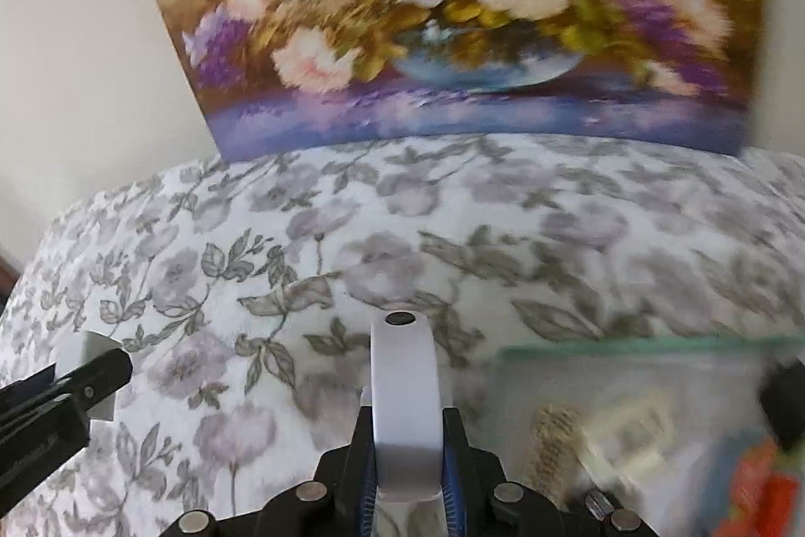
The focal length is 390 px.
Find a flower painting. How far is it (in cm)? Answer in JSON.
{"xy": [328, 7], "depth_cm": 25.4}
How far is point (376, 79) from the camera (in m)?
0.310
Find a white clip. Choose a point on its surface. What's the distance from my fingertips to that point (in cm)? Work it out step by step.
Where the fingertips would meet: at (407, 422), depth ≈ 12.9 cm
White clip: at (402, 350), depth ≈ 11.1 cm
Ahead = object depth − fingertip depth = 11.1 − 12.9 = -1.8 cm
Right of the fingertips ≈ -0.2 cm
Down from the fingertips ≈ -2.6 cm
Total distance = √(ahead² + right² + down²) = √((-1.8)² + (-0.2)² + (-2.6)²) = 3.2 cm
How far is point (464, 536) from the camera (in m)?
0.070
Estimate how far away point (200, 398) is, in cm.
25.4
